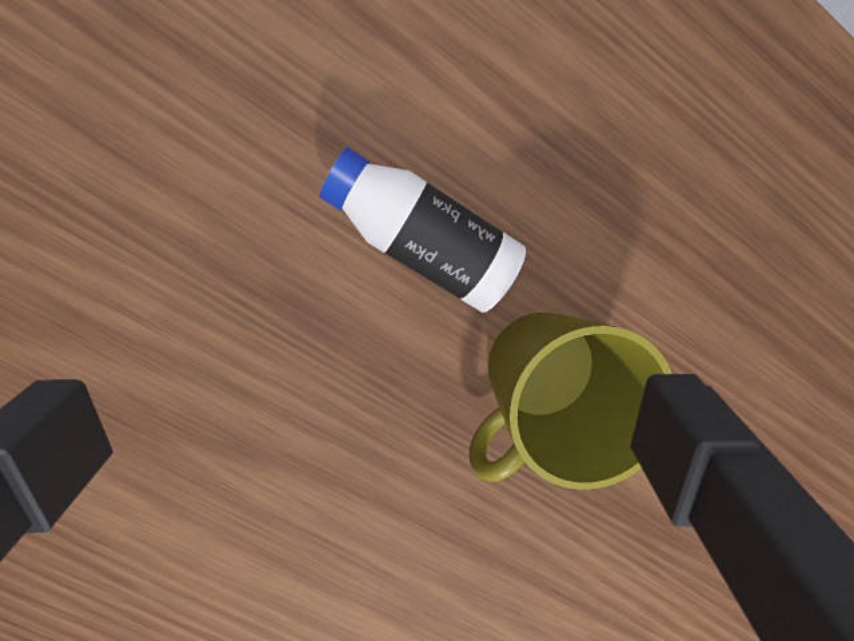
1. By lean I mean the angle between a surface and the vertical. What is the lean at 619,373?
6°
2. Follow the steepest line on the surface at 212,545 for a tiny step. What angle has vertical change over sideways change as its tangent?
0°
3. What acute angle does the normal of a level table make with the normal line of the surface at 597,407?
84°
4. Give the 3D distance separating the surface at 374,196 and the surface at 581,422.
0.178 m
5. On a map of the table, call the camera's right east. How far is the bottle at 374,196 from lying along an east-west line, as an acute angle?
32°
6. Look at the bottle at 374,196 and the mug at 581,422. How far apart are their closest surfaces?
0.022 m
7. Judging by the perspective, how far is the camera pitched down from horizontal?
77°
